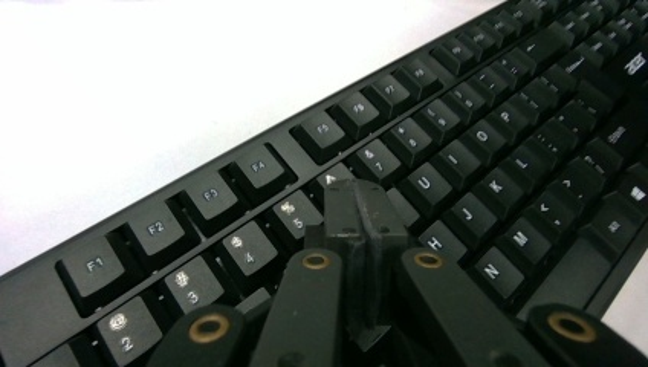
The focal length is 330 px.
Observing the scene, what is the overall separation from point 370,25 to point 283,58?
0.061 meters

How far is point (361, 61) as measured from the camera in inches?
7.14

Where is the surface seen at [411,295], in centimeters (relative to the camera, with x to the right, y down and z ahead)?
(1.7, 2.1, 6.2)

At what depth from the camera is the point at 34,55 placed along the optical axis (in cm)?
15.5

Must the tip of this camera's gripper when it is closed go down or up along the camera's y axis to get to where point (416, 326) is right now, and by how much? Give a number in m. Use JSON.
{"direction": "down", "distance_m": 0.021}

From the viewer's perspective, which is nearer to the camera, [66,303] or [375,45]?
[66,303]

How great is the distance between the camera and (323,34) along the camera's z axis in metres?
0.188

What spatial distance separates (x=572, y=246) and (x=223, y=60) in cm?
17.3

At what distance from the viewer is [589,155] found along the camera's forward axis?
0.468 feet

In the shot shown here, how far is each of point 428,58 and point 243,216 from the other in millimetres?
115

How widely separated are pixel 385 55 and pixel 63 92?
0.160m

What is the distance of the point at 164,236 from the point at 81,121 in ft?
0.266

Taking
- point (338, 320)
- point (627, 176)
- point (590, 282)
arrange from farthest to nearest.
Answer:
point (627, 176), point (590, 282), point (338, 320)

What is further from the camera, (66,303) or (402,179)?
(402,179)

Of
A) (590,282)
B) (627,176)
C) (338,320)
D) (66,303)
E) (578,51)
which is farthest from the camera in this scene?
(578,51)

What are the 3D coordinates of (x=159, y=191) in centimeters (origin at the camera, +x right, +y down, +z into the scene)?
(-5.4, 0.3, 10.8)

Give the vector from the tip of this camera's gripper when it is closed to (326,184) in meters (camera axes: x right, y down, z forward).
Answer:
(-0.009, -0.007, 0.003)

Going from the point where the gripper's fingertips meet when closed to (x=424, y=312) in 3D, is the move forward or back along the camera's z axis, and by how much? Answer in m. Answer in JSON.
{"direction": "back", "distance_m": 0.056}

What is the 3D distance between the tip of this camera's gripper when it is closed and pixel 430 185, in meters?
0.032

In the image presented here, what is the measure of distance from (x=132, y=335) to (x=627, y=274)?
0.169 m

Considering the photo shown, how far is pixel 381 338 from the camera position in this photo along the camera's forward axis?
0.084 meters

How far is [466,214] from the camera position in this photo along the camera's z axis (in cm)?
12.0

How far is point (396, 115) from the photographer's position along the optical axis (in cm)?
14.0

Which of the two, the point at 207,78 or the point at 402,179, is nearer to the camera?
the point at 402,179

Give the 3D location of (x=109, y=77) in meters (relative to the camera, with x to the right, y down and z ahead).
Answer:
(-0.101, -0.050, 0.155)

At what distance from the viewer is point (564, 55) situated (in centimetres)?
18.2

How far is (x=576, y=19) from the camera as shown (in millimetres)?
190
